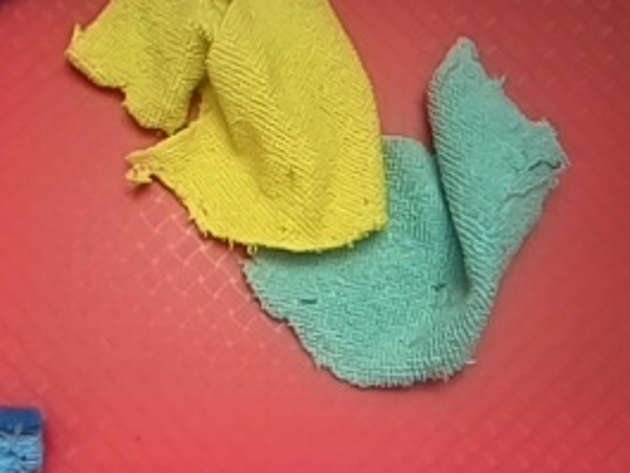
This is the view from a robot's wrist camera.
**Question:** At what distance from the camera does the spot at (269, 307) appear? I need it in centimeters. A rough figure will do.
**Answer:** 29 centimeters

**Question:** How much distance separates the camera from the yellow cloth located at (260, 62)? I need it in centimeters. A rough figure will do. (Use "skip" if it's out of view.)
**Answer:** 29 centimeters

**Question:** Is there a pale blue cloth in view? Reply YES or NO.
**Answer:** YES

**Question:** Looking at this photo, what's the depth of the spot at (452, 393)? I need it in centimeters. A rough figure will do.
**Answer:** 30 centimeters

